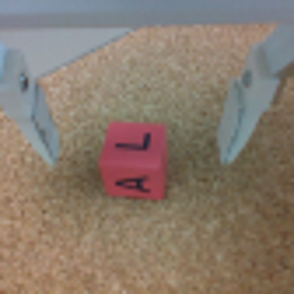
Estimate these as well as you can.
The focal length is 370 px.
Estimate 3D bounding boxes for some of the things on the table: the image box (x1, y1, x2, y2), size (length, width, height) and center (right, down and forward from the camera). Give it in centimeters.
1. red letter cube: [98, 122, 168, 200], [3.7, 3.5, 3.5], [-0.6, 0.9, 22.7] cm

